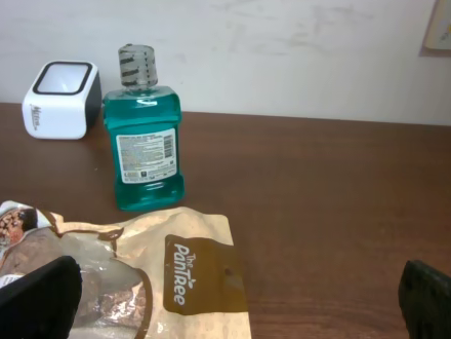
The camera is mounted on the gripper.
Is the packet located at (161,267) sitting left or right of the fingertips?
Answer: Looks like left.
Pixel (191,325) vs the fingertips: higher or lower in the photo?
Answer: Pixel (191,325) is lower in the photo.
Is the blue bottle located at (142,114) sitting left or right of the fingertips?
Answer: Looks like left.
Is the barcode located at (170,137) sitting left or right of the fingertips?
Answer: Looks like left.
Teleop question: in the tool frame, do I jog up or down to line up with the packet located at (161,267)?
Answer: Move down.
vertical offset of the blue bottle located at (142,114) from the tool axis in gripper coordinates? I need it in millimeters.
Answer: Move the gripper 28 mm down.
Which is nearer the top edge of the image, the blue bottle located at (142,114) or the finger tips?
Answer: The blue bottle located at (142,114) is closer to the top edge than the finger tips.
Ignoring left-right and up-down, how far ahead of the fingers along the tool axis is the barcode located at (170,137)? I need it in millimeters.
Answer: Around 249 mm to go.
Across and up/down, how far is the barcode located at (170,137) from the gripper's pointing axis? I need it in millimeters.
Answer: It's 72 mm left and 57 mm down.
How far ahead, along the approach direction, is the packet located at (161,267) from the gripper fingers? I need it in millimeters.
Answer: 136 mm more.
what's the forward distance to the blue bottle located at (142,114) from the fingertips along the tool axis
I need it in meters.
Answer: 0.233 m in the pointing direction.
